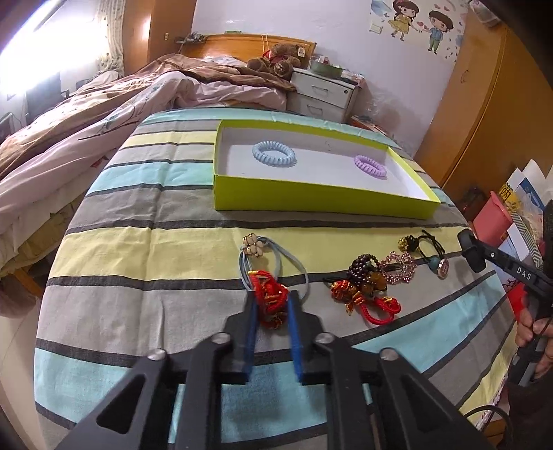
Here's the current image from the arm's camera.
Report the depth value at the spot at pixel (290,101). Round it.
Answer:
1.15 m
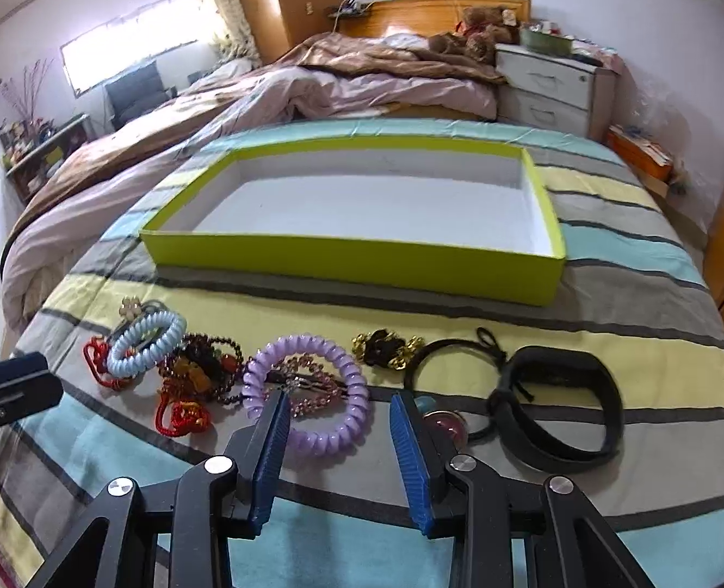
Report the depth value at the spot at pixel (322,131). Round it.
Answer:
0.39 m
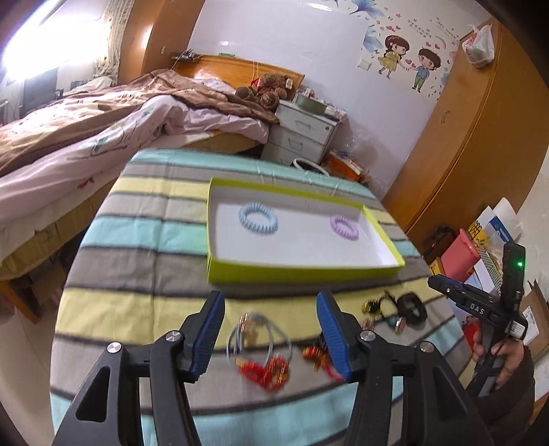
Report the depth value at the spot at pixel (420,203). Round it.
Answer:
0.88 m
